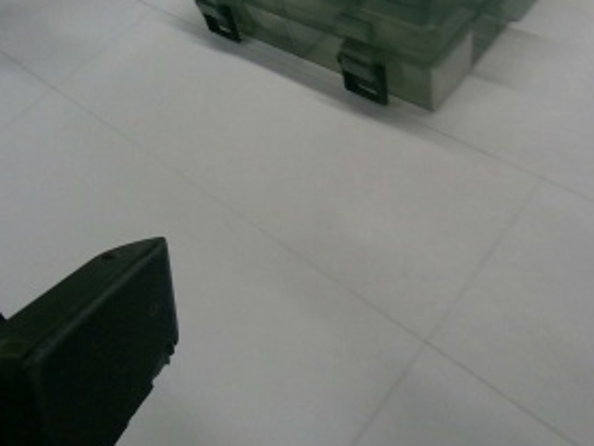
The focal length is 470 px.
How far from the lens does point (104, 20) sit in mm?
373

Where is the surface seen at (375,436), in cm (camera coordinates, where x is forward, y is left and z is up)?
(16.8, -2.9, -7.9)

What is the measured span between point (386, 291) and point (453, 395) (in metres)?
0.05

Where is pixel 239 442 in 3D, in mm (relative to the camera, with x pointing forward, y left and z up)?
(183, 21, -85)

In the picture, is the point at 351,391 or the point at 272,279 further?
the point at 272,279

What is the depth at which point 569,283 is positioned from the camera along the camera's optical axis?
0.17m

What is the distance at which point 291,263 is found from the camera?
217mm

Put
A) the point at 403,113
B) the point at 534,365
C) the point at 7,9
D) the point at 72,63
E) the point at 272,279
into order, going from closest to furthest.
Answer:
the point at 534,365, the point at 272,279, the point at 403,113, the point at 72,63, the point at 7,9

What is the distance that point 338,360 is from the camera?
18.7cm

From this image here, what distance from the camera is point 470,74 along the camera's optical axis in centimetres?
24.3

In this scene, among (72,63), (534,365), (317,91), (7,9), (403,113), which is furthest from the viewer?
(7,9)

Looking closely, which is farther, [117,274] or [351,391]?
[351,391]

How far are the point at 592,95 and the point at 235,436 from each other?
22.6 cm

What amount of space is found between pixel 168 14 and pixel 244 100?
12.2cm

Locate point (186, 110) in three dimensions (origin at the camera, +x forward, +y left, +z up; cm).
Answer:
(29.4, 6.5, 6.7)

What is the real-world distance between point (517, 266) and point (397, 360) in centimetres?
6.3

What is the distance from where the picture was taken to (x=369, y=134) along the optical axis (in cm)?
24.2

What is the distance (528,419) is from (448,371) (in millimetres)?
32

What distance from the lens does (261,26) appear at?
0.29 meters

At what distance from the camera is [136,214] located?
262mm

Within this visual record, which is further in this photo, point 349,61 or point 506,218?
point 349,61

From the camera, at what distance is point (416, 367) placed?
0.18m

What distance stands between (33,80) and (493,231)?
0.33m
